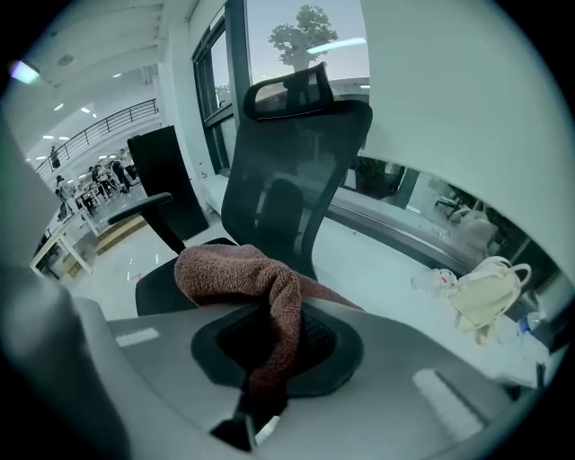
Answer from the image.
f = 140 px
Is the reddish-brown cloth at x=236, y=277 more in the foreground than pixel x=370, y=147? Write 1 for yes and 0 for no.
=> 1
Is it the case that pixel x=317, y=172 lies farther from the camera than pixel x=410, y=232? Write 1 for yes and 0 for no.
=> 0
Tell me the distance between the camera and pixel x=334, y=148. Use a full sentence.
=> The distance from the camera to pixel x=334, y=148 is 12.1 inches.
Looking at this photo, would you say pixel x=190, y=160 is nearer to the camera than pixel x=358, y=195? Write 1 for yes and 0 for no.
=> 0
